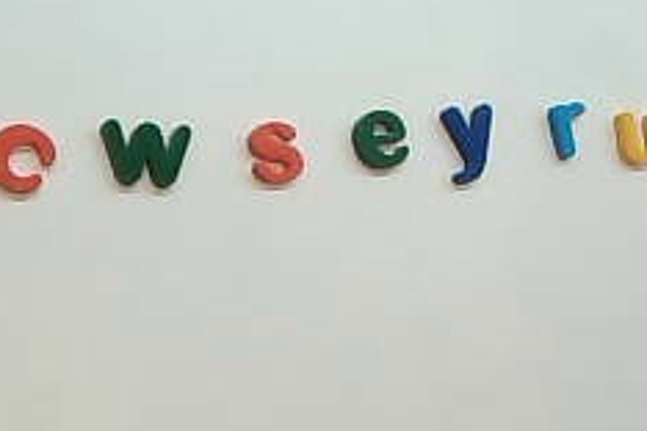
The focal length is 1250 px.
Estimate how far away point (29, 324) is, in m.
0.433
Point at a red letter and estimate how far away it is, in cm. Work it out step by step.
Pixel: (17, 136)
Opposite edges: (3, 187), (33, 128)
Size in the image = √((33 - 3)² + (187 - 128)²) = 66 px
Real size ≈ 2.4 cm
Distance from the camera = focal length · real size / size in the image = 1250 · 2.4 / 66 = 45.5 cm
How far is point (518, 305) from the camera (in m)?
0.517
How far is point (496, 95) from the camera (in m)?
0.534
